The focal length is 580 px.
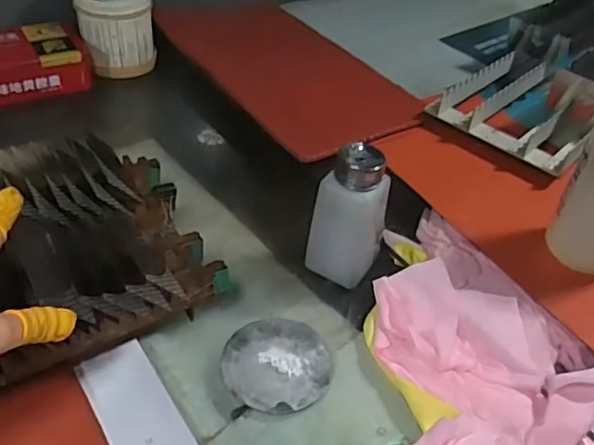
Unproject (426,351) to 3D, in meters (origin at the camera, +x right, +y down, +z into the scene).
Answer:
(0.102, 0.101, 0.460)

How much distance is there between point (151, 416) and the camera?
425mm

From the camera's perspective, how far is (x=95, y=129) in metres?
0.812

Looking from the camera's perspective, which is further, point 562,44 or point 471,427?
point 562,44

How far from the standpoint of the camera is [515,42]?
810 millimetres

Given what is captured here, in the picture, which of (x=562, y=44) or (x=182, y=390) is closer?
(x=182, y=390)

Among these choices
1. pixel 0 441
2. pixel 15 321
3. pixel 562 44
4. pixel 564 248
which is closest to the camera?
pixel 15 321

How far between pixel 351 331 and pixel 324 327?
24 mm

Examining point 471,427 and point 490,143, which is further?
point 490,143

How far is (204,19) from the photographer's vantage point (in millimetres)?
842

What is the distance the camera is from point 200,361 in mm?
474

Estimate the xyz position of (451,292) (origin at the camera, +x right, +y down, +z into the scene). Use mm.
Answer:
(133, 60, 496)

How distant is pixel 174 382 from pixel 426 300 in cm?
21.3

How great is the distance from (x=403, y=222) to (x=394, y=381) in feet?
0.614

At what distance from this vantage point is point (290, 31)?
839 mm

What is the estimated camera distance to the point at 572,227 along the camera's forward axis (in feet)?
1.655

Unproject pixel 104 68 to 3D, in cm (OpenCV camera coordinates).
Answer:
(-25.5, -20.3, 77.7)

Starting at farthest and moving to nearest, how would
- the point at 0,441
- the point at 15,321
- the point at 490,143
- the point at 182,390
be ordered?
the point at 490,143, the point at 182,390, the point at 0,441, the point at 15,321

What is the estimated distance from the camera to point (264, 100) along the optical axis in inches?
28.31

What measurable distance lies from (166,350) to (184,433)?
7.7cm

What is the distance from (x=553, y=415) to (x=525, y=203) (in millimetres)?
280

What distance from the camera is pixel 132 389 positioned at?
17.32 inches

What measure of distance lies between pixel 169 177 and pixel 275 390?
0.289 meters
